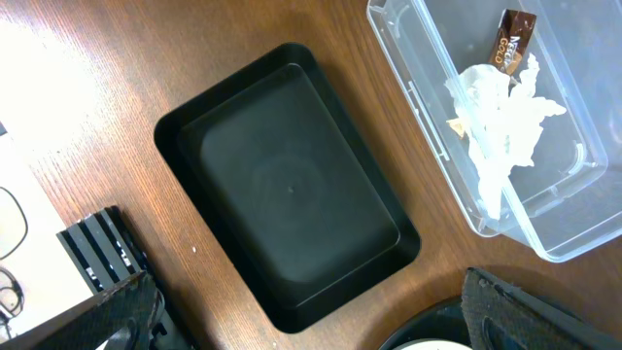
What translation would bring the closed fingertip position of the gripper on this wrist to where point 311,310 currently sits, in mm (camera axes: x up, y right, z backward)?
(-124, 0, -274)

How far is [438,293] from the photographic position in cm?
39.0

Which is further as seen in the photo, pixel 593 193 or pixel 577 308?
pixel 577 308

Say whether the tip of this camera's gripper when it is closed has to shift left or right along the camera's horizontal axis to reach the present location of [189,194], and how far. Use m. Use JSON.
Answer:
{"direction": "left", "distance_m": 0.133}

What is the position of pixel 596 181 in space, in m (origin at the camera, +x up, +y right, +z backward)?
(-0.007, 0.346, -0.379)

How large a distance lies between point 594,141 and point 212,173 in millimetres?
465

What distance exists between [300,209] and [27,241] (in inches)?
12.13

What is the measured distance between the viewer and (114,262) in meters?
0.341

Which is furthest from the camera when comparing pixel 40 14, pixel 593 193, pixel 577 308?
pixel 577 308

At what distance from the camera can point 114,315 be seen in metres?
0.075

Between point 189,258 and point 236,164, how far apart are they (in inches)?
4.79

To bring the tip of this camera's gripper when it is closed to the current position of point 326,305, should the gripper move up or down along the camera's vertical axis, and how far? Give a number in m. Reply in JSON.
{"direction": "down", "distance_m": 0.117}

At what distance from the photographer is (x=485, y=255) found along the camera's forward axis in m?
0.392

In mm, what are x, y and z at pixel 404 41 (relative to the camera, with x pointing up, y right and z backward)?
(154, 106, -360)

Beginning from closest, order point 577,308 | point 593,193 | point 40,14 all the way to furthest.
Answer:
point 40,14 < point 593,193 < point 577,308

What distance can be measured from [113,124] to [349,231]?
0.295m

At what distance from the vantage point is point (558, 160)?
1.276 ft

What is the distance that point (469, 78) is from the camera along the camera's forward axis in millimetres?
348

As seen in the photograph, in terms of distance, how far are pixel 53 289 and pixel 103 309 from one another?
38.7 cm

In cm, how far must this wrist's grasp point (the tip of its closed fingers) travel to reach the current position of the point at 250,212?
28.0

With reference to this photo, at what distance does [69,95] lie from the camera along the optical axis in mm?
344

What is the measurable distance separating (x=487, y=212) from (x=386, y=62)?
0.216 m

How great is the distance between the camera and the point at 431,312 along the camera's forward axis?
0.382m

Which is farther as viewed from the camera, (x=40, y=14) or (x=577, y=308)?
(x=577, y=308)

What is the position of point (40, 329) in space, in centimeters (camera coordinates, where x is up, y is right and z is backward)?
(-3.0, -5.4, -6.2)

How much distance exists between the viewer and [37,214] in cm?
34.9

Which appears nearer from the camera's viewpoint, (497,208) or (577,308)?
(497,208)
